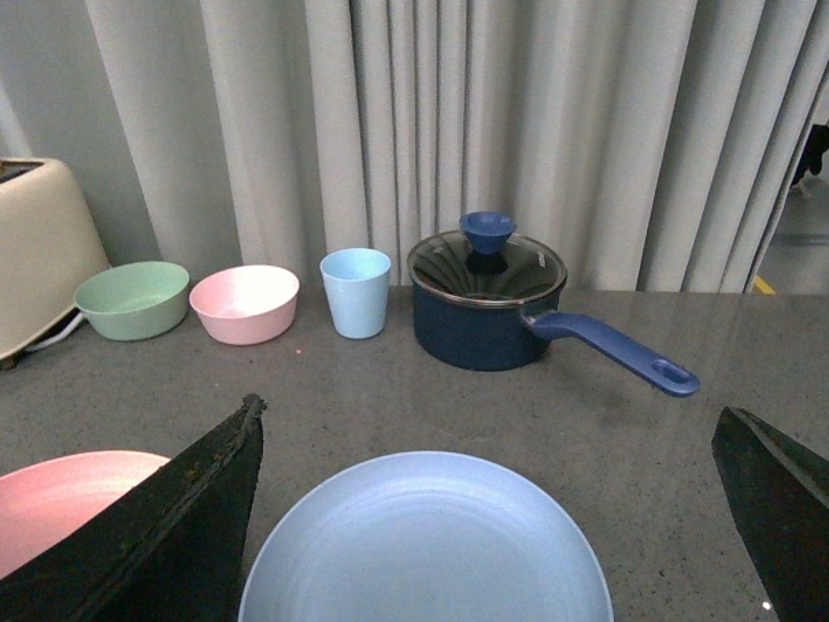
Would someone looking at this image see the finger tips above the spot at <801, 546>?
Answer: Yes.
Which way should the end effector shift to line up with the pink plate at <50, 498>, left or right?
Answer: Left, judging by the image.
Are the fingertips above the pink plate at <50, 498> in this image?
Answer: Yes.
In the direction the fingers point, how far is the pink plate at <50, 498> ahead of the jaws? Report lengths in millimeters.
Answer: Estimated 194 millimeters.
